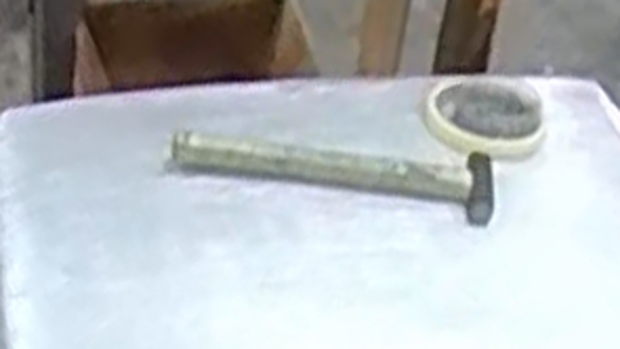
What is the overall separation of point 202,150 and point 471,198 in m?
0.198

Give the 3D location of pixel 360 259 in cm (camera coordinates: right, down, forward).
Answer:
(3.5, 6.0, 104.6)

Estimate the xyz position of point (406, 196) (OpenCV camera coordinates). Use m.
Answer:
(0.070, 0.016, 1.092)

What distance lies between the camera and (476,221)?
1.079 meters

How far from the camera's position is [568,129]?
1.190m

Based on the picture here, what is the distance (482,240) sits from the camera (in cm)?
107.0

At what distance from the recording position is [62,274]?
3.260ft

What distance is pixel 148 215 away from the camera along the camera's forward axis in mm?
1044

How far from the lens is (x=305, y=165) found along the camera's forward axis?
1.107m

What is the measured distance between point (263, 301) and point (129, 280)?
0.093m

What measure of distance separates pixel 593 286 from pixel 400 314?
14.3 centimetres

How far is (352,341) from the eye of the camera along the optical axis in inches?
39.31

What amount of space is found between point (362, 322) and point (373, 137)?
0.588 feet

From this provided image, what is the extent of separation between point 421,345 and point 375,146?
0.613ft

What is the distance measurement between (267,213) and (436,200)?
123 mm

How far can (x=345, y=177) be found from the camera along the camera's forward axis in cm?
110.0

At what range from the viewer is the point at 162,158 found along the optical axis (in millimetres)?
1083

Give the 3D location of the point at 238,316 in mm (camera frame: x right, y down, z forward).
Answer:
(-48, 96, 1003)
